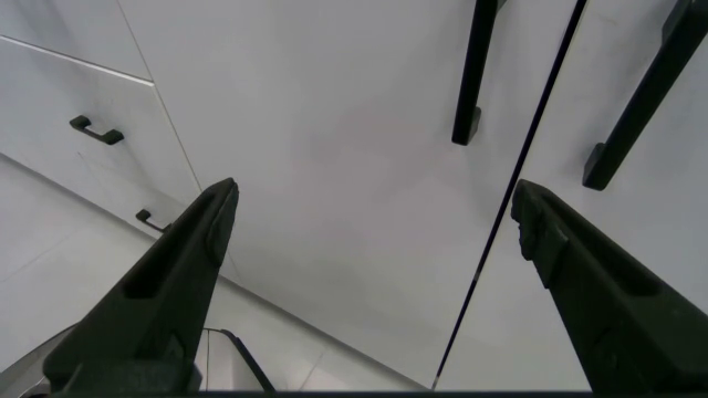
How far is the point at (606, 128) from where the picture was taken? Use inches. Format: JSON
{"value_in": 7.8}
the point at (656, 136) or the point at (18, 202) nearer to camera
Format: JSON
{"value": "point at (656, 136)"}
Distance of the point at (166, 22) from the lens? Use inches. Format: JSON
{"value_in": 12.9}
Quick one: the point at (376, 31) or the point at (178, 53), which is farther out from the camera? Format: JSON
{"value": "point at (178, 53)"}
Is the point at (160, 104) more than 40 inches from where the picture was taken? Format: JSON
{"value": false}
